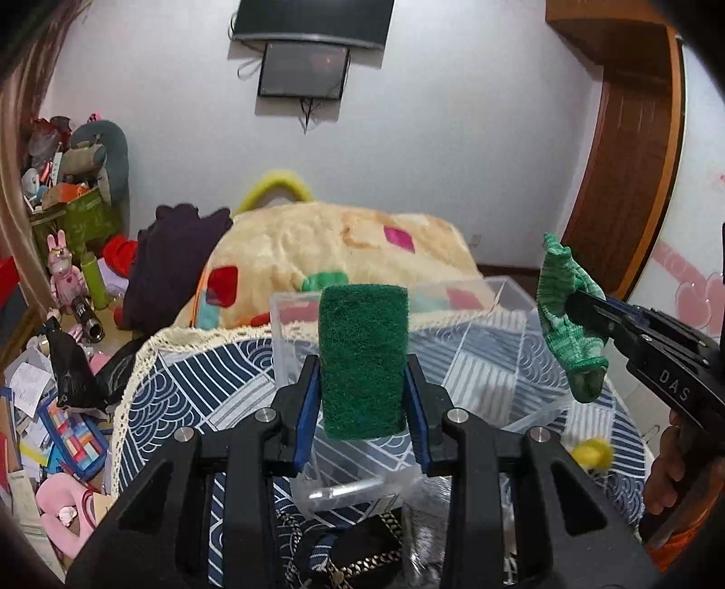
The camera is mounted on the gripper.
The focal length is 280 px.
### Between the point at 553,427 and the point at 298,223, which is further from where the shot was taken?
point at 298,223

### Between the point at 364,446 and the point at 127,246, which is further from where the shot was taken?
point at 127,246

### Between the point at 360,491 and the point at 452,236, which is further from where the shot was taken?
point at 452,236

### what depth is the point at 414,88 at
Answer in millimeters.
1147

### distance the point at 364,446 and the point at 360,491
Answer in millimeters.
88

